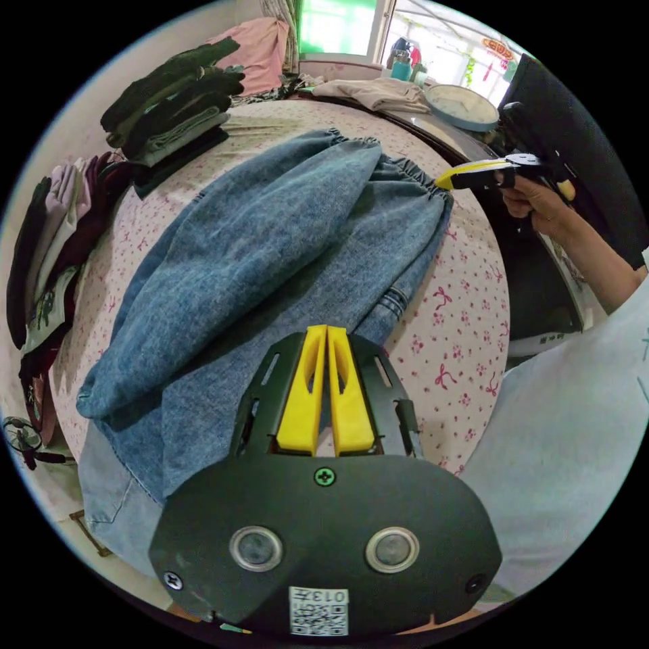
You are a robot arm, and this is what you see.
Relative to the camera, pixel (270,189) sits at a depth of 0.197 metres.
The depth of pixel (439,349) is 0.209 metres.
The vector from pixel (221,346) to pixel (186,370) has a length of 0.048 metres.
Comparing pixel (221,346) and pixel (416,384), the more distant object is pixel (416,384).
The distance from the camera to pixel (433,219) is 0.206 metres.
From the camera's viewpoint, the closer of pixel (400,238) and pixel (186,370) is pixel (186,370).
